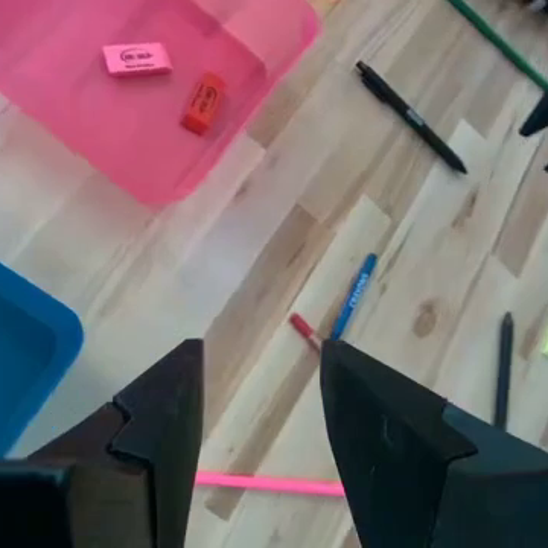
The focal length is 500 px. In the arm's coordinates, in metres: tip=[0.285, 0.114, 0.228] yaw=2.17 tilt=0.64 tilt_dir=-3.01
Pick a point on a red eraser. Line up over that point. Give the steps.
Red eraser: pixel (203, 104)
Going straight down, the gripper lands at: (129, 378)
Gap right in the picture: about 0.047 m
Gap up in the picture: about 0.210 m
Picture right, in the arm's axes = (cos(yaw), sin(yaw)) = (cos(2.17), sin(2.17)) = (-0.564, 0.826)
Picture up, in the arm's axes = (-sin(yaw), cos(yaw)) = (-0.826, -0.564)
Move = gap right * picture right + gap up * picture up = 0.047 * (-0.564, 0.826) + 0.210 * (-0.826, -0.564) = (-0.200, -0.080) m
New position = tip + move = (0.285, 0.114) + (-0.200, -0.080) = (0.085, 0.034) m
Distance to move = sqrt((-0.200)^2 + (-0.080)^2) = 0.215 m
Already lined up (within 0.02 m)? 0.215 >= 0.02, so no
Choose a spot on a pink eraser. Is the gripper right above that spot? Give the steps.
Pink eraser: pixel (137, 57)
Going straight down, the gripper lands at: (129, 378)
Gap right in the picture: about -0.006 m
Gap up in the picture: about 0.240 m
Picture right, in the arm's axes = (cos(yaw), sin(yaw)) = (cos(2.17), sin(2.17)) = (-0.564, 0.826)
Picture up, in the arm's axes = (-sin(yaw), cos(yaw)) = (-0.826, -0.564)
Move = gap right * picture right + gap up * picture up = -0.006 * (-0.564, 0.826) + 0.240 * (-0.826, -0.564) = (-0.195, -0.140) m
New position = tip + move = (0.285, 0.114) + (-0.195, -0.140) = (0.090, -0.026) m
Distance to move = sqrt((-0.195)^2 + (-0.140)^2) = 0.240 m
Lined up (within 0.02 m)? 0.240 >= 0.02, so no
